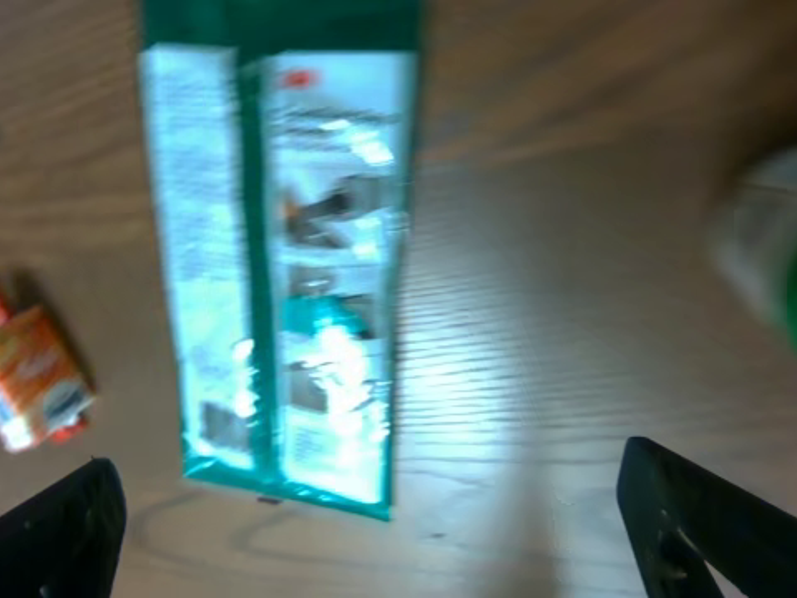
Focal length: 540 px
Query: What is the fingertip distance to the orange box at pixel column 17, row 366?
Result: 30.8 centimeters
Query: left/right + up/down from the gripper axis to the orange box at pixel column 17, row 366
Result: left: 20.7 centimeters / down: 10.2 centimeters
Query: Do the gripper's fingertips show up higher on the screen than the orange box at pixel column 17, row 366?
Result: no
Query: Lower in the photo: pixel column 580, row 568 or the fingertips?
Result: pixel column 580, row 568
